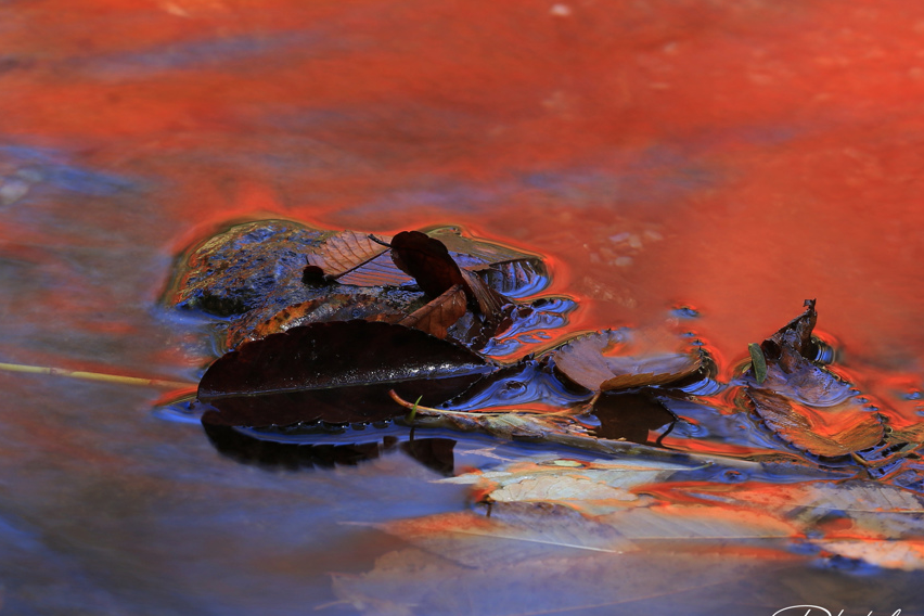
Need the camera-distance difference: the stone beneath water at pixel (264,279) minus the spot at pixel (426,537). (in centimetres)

10.5 centimeters.

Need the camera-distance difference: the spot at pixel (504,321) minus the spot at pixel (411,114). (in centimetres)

-11.1 centimeters.

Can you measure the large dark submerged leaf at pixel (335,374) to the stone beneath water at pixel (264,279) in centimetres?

Around 6.5 centimeters.

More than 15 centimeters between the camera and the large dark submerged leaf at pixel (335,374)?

yes

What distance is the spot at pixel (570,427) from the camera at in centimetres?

I'd estimate 35.9 centimeters.

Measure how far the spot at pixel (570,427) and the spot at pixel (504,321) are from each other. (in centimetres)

Around 6.1 centimeters.

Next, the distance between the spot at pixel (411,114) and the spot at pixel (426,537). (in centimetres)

Around 24.7 centimeters, point to point.

